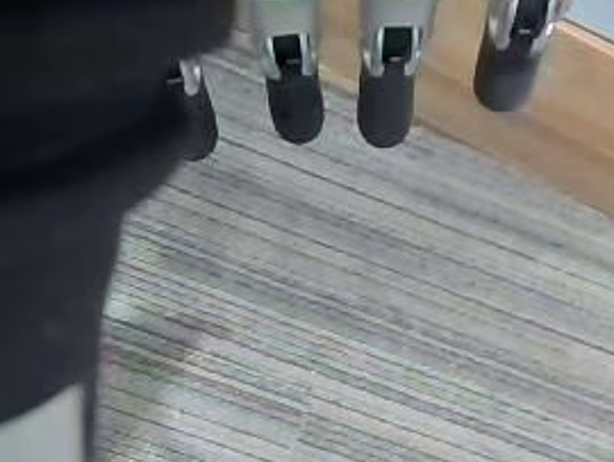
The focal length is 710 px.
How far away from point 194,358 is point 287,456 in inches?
4.21

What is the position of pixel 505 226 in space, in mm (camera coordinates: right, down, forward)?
(183, -4, 672)

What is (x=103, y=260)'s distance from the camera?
0.240 feet

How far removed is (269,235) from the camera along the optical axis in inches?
24.41

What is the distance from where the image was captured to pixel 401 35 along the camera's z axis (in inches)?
6.54

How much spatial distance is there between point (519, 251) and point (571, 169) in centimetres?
8.7

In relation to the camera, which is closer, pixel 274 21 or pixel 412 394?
pixel 274 21

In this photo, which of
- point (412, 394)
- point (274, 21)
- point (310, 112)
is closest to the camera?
point (274, 21)

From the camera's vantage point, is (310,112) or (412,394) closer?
(310,112)

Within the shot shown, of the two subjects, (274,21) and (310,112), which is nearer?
(274,21)

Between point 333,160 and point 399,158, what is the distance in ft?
0.208

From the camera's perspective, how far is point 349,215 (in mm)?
645

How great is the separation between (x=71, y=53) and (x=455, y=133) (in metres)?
0.655

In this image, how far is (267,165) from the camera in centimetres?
63.9

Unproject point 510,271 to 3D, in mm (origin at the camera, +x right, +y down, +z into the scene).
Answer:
(184, 38, 657)

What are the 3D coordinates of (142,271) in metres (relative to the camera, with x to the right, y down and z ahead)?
(-0.136, 0.034, 0.580)

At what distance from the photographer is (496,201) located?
67.8 cm

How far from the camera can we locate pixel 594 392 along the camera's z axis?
631 mm

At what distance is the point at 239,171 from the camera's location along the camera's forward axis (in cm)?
63.4

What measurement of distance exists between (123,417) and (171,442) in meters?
0.041

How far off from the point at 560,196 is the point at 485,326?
0.508ft

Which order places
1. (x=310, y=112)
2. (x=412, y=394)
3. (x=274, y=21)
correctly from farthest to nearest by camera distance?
1. (x=412, y=394)
2. (x=310, y=112)
3. (x=274, y=21)

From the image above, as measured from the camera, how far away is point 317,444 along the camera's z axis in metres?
0.569
